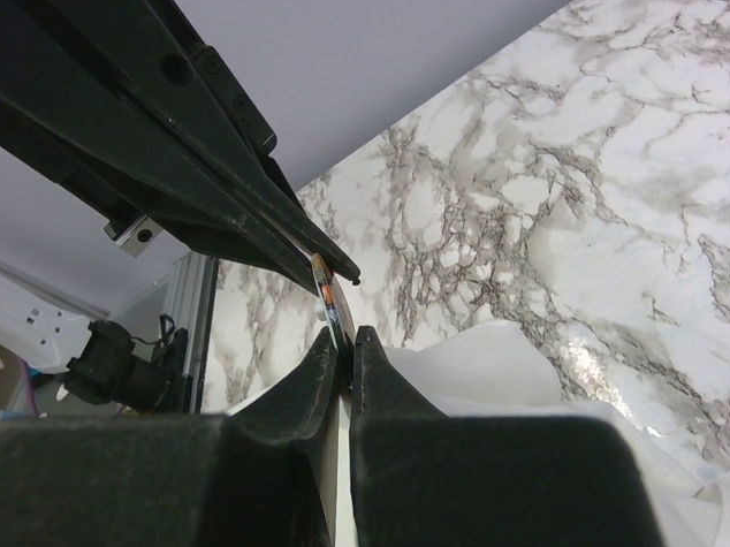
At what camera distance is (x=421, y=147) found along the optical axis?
23.15 inches

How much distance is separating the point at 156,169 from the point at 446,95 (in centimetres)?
56.5

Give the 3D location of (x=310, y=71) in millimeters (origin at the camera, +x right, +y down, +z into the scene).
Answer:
(-76, -280, 627)

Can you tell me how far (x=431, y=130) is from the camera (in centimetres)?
59.7

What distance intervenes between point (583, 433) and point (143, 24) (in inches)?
5.77

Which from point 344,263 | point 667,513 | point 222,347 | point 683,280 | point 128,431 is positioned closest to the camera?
point 128,431

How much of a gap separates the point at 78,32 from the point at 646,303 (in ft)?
1.168

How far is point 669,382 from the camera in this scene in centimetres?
28.7

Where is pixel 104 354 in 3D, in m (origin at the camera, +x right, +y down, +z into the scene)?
(-0.310, 0.096, 0.535)

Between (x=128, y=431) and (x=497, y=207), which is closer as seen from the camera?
(x=128, y=431)

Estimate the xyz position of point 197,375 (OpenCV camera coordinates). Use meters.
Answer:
(-0.225, 0.138, 0.606)

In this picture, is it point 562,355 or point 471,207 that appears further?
point 471,207

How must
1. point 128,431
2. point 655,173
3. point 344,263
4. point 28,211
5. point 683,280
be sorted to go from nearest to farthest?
point 128,431 < point 344,263 < point 683,280 < point 655,173 < point 28,211

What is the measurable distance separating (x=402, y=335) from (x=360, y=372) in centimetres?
34.0

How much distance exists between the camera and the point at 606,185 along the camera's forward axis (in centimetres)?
39.5

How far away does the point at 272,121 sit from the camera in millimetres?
667

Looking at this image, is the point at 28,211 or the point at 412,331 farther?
the point at 28,211

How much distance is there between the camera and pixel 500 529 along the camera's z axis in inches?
1.13

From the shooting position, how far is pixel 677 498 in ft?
0.827

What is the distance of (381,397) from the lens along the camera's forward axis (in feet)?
0.282

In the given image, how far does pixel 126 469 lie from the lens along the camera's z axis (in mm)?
32

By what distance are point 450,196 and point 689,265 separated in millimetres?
245

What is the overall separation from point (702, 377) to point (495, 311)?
0.154 metres
